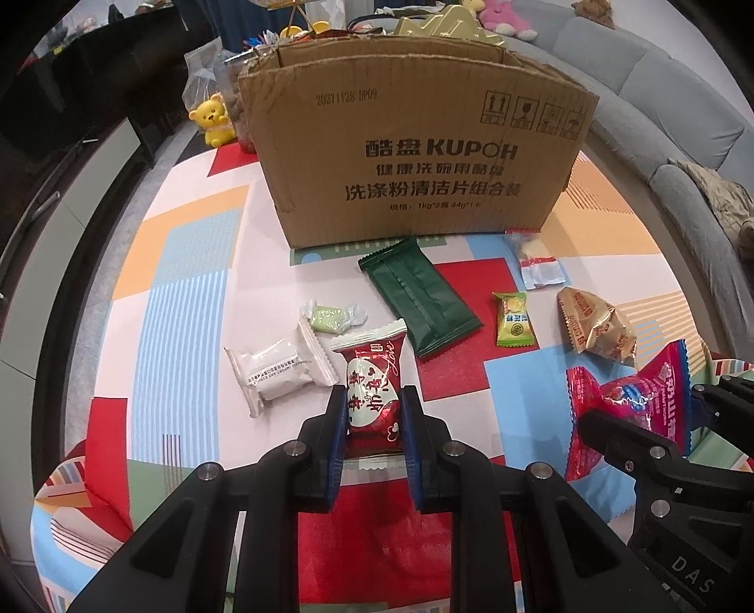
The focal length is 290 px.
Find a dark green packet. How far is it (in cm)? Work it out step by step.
Pixel: (420, 297)
Opposite edges: (392, 311), (444, 278)
Apparent size = √((444 − 392)² + (311 − 278)²) = 62 px
Real size ≈ 4.7 cm
Depth = focal length × real size ÷ apparent size = 290 × 4.7 ÷ 62 = 22.0 cm
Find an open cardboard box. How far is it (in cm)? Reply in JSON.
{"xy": [420, 161], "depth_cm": 16.8}
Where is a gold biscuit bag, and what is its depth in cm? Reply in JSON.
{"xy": [594, 326], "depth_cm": 16.5}
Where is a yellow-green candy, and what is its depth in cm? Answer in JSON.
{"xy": [512, 321], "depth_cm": 19.3}
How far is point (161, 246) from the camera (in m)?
0.263
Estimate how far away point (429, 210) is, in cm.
21.1
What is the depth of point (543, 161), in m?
0.164
